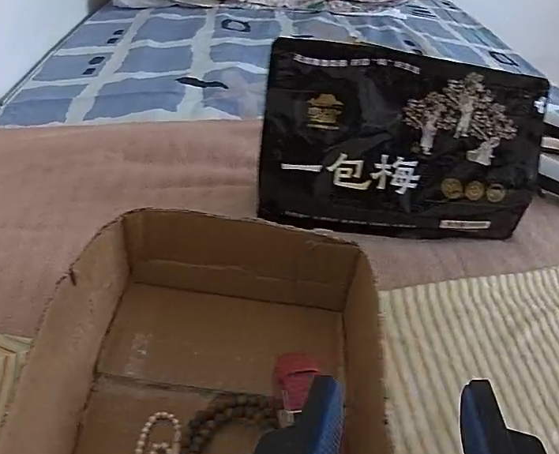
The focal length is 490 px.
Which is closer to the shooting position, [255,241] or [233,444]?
[233,444]

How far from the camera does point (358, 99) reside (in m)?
0.366

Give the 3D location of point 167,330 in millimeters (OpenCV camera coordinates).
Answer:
(-74, 64, 303)

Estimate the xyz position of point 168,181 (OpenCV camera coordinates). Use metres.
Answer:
(-0.105, -0.043, 0.450)

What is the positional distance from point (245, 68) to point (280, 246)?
1.503ft

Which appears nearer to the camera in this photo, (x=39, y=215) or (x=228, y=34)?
(x=39, y=215)

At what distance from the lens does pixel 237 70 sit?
0.679 metres

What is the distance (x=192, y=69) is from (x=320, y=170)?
39.9cm

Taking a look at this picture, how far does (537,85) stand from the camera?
35.4cm

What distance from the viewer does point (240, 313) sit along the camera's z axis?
322 mm

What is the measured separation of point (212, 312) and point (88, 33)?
78.4 centimetres

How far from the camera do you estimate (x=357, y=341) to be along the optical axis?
27.7 cm

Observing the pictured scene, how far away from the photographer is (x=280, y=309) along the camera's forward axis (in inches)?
12.89

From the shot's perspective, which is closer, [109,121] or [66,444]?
[66,444]

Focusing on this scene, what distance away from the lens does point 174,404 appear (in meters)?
0.264

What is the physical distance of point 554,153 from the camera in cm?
55.9

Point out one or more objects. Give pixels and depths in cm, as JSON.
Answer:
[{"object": "red-strapped watch", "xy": [295, 374], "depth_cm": 22.5}, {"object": "open cardboard box", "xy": [207, 276], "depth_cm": 32.7}]

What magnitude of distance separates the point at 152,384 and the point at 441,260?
0.249 meters
